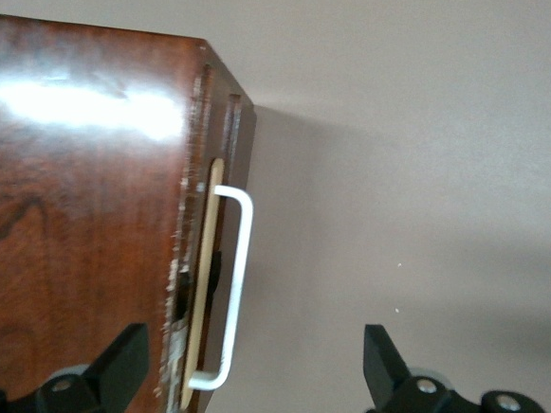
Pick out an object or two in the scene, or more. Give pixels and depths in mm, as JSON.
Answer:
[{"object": "box", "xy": [77, 210], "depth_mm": 238}, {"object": "handle", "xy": [238, 277], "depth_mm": 288}]

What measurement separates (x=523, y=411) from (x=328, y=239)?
0.345 metres

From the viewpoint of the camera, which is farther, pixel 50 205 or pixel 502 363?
pixel 502 363

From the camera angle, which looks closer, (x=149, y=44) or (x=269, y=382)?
(x=149, y=44)

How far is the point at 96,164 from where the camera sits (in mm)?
235

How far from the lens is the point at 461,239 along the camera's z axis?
422 mm

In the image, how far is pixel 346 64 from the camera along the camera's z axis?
0.420m

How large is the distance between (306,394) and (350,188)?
26.0 centimetres

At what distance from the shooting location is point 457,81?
41.1 cm

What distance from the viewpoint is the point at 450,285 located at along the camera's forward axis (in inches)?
16.80

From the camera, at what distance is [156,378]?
241 mm

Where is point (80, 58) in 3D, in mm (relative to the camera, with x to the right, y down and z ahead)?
(-123, -94, 231)

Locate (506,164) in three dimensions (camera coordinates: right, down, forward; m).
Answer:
(0.263, -0.048, 0.412)

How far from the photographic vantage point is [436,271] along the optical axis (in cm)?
42.7

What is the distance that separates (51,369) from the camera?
0.249m

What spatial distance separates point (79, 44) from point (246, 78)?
226 mm

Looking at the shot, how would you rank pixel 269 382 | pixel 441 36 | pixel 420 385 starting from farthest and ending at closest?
pixel 269 382, pixel 441 36, pixel 420 385

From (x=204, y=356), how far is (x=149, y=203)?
0.536ft
